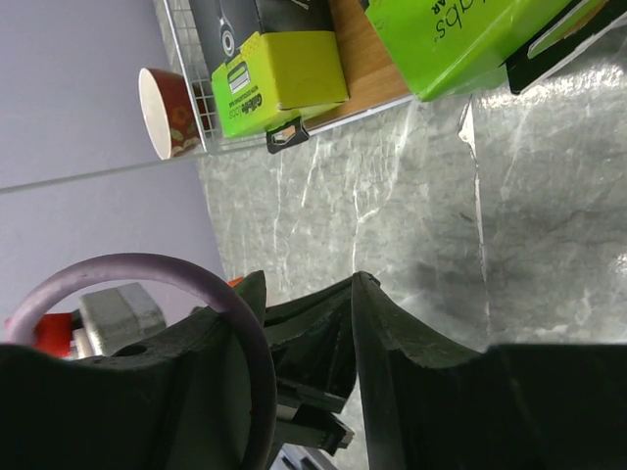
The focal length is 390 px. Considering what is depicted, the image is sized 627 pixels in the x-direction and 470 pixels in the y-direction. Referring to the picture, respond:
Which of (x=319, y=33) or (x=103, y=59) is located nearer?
(x=319, y=33)

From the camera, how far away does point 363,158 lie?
0.924 feet

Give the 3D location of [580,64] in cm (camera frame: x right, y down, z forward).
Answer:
(10.6, -6.9, 15.6)

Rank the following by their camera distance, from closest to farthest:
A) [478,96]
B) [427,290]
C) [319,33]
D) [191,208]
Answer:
[478,96] → [319,33] → [427,290] → [191,208]

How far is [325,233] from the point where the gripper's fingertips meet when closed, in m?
0.208

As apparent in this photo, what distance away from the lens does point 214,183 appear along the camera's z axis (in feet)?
1.882

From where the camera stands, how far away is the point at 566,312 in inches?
7.52

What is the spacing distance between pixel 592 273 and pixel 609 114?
71mm

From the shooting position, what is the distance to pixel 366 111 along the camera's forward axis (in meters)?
0.258

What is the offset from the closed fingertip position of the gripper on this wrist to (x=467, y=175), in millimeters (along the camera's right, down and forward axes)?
(88, -50, 65)

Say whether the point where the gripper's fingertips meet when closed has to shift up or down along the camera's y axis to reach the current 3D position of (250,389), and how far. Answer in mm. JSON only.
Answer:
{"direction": "down", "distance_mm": 28}

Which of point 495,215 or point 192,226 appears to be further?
point 192,226

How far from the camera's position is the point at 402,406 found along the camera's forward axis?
53 millimetres

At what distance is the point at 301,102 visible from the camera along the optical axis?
235 millimetres

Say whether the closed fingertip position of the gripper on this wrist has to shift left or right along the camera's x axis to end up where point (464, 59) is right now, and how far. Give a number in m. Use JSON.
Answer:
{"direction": "right", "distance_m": 0.053}

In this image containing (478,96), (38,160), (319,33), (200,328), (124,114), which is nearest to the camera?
(200,328)

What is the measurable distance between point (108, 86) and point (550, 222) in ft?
2.045

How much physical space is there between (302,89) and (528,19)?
0.462ft

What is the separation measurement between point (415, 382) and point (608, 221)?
0.545ft

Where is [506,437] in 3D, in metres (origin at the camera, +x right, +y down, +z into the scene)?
(0.015, 0.016, 0.031)

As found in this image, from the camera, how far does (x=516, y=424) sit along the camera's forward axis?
1.17 inches

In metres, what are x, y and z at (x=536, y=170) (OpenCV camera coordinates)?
(0.103, -0.030, 0.183)

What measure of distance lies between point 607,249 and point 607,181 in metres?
0.030

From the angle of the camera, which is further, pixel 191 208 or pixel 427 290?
pixel 191 208

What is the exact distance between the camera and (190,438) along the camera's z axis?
67 mm

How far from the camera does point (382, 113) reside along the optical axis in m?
0.254

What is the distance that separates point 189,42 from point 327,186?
0.989ft
